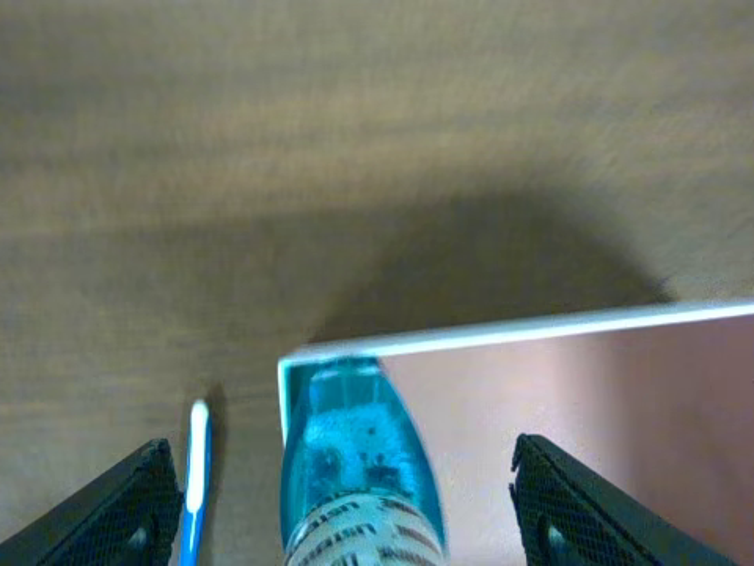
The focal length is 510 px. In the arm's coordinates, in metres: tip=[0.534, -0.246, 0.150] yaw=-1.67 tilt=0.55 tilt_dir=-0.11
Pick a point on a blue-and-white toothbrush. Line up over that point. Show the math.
Blue-and-white toothbrush: at (197, 474)
Going straight down, the gripper lands at: (348, 441)
Gap right in the image ≈ -0.071 m
Gap up in the image ≈ -0.041 m
Image right, in the arm's axes = (cos(yaw), sin(yaw)) = (cos(-1.67), sin(-1.67)) = (-0.099, -0.995)
Image up, in the arm's axes = (-sin(yaw), cos(yaw)) = (0.995, -0.099)
Move = gap right × image right + gap up × image up = -0.071 × (-0.099, -0.995) + (-0.041) × (0.995, -0.099) = (-0.034, 0.075) m
New position = tip + move = (0.534, -0.246) + (-0.034, 0.075) = (0.500, -0.171) m
Length of the move = √((-0.034)² + 0.075²) = 0.082 m
Lined up before moving (within 0.02 m)? 0.082 ≥ 0.02, so no
